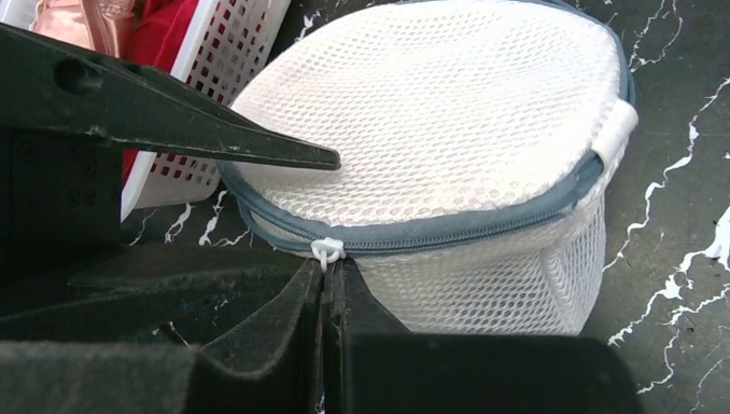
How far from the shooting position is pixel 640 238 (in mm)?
254

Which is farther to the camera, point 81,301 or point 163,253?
point 163,253

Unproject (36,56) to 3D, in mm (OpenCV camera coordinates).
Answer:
(-69, -32, 96)

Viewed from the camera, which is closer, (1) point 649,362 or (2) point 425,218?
(2) point 425,218

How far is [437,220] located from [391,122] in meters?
0.041

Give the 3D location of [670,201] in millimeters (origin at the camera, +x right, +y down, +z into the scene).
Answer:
(162, -3, 251)

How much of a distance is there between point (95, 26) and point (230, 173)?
24.6 cm

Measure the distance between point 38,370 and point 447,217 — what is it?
11.5cm

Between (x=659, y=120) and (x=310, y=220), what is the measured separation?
219 millimetres

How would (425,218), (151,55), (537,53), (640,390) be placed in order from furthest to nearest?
(151,55) → (640,390) → (537,53) → (425,218)

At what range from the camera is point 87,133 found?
0.350 ft

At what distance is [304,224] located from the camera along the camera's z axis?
0.468 feet

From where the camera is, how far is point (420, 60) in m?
0.170

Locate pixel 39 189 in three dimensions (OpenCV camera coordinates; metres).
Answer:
(-0.091, -0.005, 0.126)

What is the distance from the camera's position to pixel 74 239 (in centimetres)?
14.3

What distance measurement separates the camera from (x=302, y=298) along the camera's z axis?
102mm

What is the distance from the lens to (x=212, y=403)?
3.2cm

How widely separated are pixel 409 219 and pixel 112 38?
30.8cm

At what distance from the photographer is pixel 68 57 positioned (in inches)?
3.98

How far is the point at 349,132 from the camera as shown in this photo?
0.529 feet

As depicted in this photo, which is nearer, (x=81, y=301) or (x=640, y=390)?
(x=81, y=301)

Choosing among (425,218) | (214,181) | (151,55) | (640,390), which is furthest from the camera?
(214,181)

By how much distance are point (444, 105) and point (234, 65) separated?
23.5 centimetres
